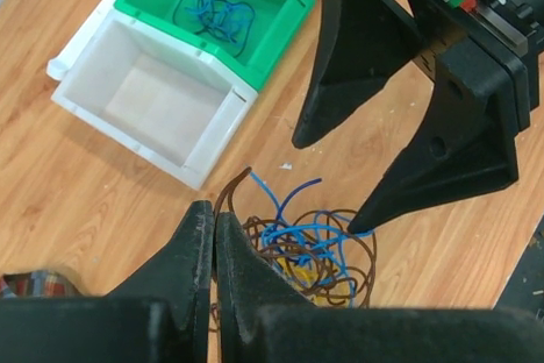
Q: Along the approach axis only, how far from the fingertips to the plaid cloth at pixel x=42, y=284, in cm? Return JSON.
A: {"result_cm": 15.1}
